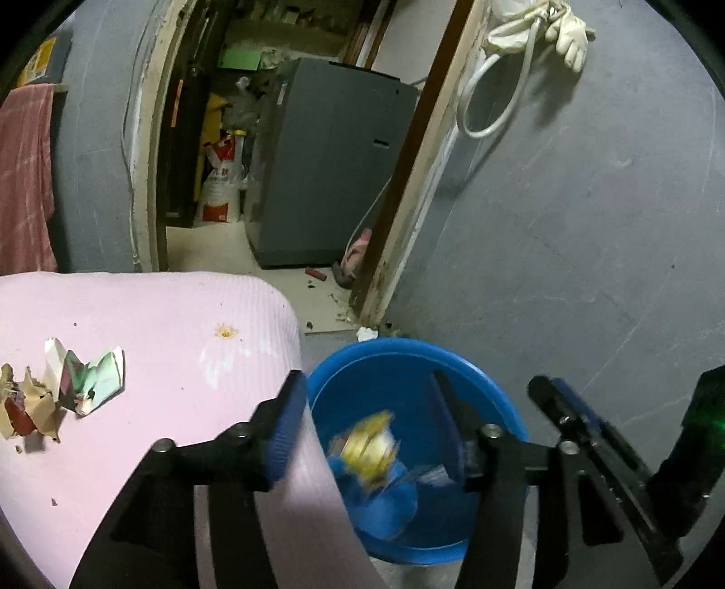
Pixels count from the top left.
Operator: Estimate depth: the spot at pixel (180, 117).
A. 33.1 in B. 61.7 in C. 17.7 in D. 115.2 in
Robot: A.
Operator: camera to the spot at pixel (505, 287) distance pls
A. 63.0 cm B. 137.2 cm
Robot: A.
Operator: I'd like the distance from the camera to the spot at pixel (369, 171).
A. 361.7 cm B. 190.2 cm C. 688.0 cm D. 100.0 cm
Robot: D.
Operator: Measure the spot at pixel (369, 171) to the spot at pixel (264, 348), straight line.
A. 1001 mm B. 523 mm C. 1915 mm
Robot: A.
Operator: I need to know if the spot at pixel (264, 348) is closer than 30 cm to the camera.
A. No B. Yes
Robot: B.
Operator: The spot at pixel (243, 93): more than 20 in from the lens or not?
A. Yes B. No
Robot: A.
